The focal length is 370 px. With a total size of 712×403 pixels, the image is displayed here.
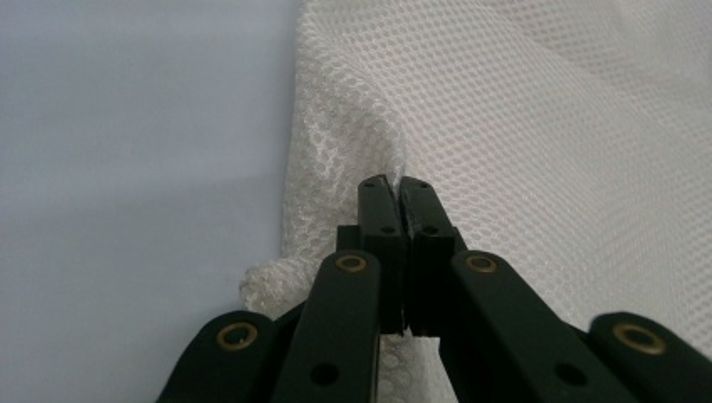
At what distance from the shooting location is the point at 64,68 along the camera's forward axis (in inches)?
5.26

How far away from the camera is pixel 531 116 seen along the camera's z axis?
0.192 m

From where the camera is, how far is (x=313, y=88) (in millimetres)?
141

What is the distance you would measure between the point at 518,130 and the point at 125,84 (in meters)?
0.179

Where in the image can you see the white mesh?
(519, 126)

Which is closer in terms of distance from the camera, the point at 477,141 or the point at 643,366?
the point at 643,366

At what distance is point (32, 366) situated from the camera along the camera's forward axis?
113 millimetres

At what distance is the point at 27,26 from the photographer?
0.435 feet

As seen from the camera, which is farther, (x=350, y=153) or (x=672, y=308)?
(x=672, y=308)

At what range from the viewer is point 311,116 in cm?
13.8

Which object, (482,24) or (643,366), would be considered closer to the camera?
(643,366)

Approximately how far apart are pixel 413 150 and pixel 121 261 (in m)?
0.123

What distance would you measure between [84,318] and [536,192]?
0.636ft

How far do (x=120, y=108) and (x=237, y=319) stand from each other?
11.6 cm

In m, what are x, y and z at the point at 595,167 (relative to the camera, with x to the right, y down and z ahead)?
(0.131, -0.019, 0.198)

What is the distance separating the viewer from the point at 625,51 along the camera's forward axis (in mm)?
220

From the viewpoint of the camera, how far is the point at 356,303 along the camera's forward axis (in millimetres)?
64

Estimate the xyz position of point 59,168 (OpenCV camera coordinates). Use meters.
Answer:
(-0.104, -0.012, 0.127)
